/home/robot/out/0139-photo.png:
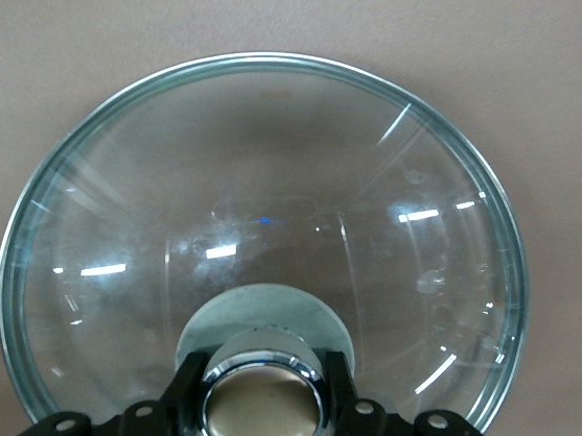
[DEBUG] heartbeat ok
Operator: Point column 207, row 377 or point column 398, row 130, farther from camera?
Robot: Point column 398, row 130
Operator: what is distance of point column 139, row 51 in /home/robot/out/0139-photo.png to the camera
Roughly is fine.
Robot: 17 cm
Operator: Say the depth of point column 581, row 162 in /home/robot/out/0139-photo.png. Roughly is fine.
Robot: 18 cm
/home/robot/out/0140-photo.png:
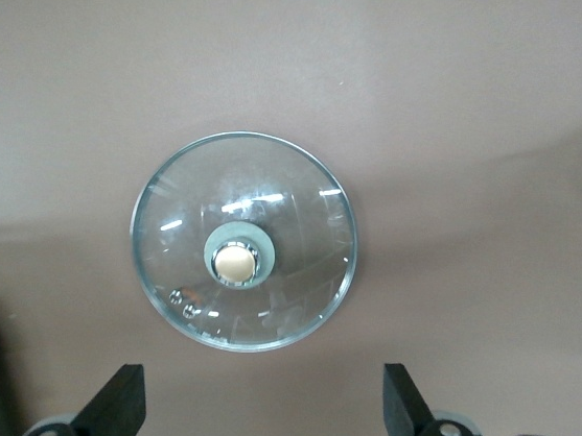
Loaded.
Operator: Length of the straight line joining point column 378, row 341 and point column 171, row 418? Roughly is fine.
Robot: 26 cm
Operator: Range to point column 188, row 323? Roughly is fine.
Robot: 45 cm
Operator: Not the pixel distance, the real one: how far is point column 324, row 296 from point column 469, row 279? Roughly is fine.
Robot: 16 cm
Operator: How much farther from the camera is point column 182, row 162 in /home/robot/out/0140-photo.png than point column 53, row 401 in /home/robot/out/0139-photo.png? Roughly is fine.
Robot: 21 cm
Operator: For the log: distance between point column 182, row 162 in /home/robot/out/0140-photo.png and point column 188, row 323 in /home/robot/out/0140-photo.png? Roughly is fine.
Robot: 18 cm
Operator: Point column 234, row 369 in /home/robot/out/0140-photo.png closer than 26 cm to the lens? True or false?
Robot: False
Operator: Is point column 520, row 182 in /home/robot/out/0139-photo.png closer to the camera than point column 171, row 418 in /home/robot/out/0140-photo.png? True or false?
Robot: True
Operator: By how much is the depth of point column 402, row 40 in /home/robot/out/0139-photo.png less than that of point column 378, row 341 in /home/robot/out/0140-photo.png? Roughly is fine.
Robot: 29 cm
